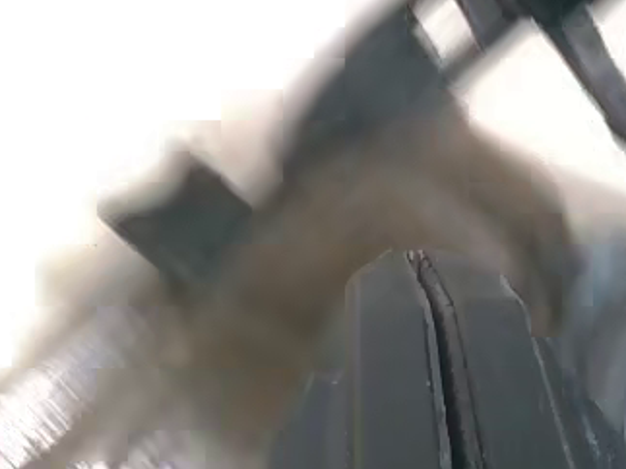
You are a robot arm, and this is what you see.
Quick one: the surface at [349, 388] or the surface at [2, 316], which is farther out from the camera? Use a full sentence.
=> Comparing the surface at [2, 316] with the surface at [349, 388], the object at greater depth is the surface at [2, 316].
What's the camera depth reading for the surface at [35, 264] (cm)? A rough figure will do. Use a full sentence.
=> The distance from the camera to the surface at [35, 264] is 20 cm.
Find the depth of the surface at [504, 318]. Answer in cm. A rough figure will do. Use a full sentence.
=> In camera coordinates, the surface at [504, 318] has a depth of 7 cm.
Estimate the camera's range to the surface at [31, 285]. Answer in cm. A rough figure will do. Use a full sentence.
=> The camera depth at the surface at [31, 285] is 19 cm.
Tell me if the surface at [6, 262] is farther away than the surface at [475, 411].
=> Yes
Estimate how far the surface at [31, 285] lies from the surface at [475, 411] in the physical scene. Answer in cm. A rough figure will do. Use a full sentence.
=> The distance of the surface at [475, 411] from the surface at [31, 285] is about 15 cm.
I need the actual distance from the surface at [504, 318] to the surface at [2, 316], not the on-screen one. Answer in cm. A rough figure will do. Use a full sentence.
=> The Euclidean distance from the surface at [504, 318] to the surface at [2, 316] measures 14 cm.
